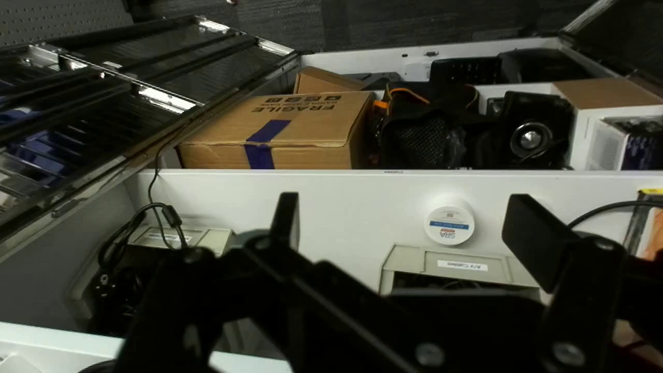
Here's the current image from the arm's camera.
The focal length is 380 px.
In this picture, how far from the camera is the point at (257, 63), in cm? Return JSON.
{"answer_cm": 113.5}
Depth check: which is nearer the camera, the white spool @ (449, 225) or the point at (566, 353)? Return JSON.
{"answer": "point at (566, 353)"}
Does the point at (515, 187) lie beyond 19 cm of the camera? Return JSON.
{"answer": true}
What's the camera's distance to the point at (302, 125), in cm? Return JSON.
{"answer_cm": 70.8}
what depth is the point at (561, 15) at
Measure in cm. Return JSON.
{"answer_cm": 119.8}
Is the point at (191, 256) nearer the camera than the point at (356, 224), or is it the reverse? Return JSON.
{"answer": "point at (191, 256)"}
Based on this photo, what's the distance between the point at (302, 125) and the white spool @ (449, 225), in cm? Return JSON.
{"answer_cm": 34.4}
